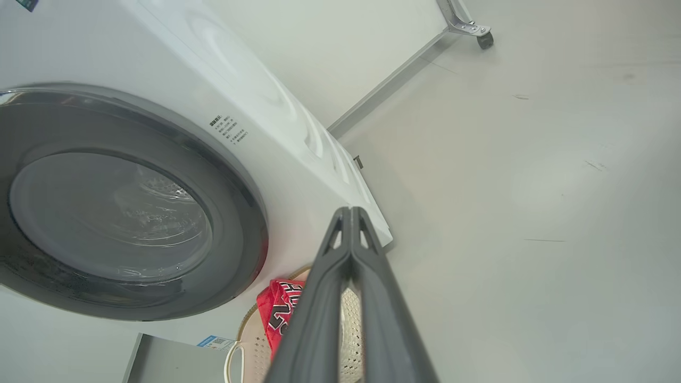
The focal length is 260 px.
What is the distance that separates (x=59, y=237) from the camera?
41.2 centimetres

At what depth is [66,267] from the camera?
1.429ft

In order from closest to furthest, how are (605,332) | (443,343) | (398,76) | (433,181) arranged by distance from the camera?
(605,332) < (443,343) < (433,181) < (398,76)

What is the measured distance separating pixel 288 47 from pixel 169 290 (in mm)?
747

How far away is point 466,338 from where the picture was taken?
0.42 metres

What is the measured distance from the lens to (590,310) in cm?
34.4

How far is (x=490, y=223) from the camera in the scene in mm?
521

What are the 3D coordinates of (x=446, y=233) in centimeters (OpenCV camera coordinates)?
(23.6, 9.4, 57.0)

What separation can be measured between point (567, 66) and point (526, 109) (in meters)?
0.15

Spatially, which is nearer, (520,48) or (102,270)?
(102,270)

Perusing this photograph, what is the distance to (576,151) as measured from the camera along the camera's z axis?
494 millimetres

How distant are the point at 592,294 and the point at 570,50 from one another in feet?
2.13

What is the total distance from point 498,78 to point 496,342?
2.374ft

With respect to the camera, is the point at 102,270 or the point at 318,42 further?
the point at 318,42

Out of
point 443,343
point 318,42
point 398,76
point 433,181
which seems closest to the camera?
point 443,343

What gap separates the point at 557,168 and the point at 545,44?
18.62 inches

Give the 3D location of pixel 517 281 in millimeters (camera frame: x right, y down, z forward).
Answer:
(297, 150, 426)

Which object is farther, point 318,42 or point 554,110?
point 318,42

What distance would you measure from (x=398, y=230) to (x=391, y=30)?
0.64m

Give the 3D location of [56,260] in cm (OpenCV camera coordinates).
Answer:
(-48.6, 12.1, 42.9)

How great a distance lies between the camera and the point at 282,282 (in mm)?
517

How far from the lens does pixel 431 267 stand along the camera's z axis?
544 millimetres

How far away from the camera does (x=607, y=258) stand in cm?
36.6
